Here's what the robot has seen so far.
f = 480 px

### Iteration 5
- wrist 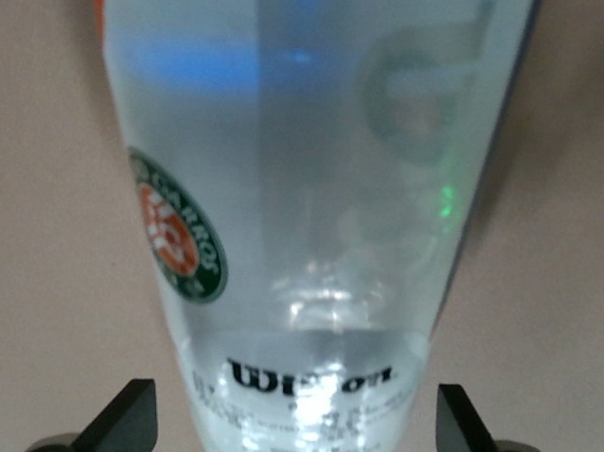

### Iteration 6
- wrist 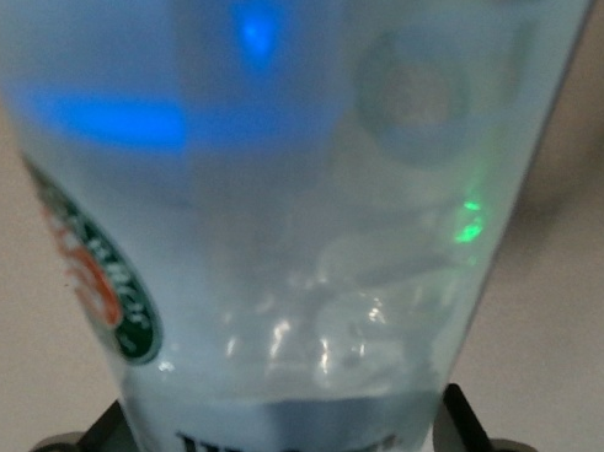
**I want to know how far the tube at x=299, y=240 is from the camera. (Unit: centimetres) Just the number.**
4.9

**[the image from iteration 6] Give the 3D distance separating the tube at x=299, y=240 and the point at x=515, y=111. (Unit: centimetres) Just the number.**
6.4

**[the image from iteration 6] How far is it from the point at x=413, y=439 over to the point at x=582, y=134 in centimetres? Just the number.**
8.4

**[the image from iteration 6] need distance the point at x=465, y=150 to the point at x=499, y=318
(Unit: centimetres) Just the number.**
10.9

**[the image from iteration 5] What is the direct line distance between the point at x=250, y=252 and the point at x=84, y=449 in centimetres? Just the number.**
8.0

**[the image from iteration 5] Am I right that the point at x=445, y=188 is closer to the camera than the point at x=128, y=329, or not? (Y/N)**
Y

